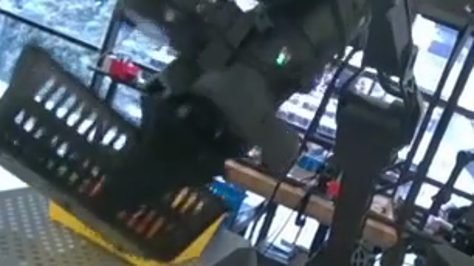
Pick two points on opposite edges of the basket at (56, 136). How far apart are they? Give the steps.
Physical span ~ 13.1 cm
Opposite edges: (5, 94), (186, 247)
Span in the image = sqrt((186 - 5)**2 + (247 - 94)**2) = 237 px
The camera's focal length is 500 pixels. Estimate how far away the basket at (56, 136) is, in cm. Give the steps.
Depth = focal length * physical span / span in the image = 500 * 13.1 / 237 = 27.6 cm
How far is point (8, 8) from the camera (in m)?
4.47
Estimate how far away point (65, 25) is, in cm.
450.0
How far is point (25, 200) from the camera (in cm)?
50.7
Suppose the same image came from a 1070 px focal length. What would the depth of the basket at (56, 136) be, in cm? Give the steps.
Depth = focal length * physical span / span in the image = 1070 * 13.1 / 237 = 59.1 cm
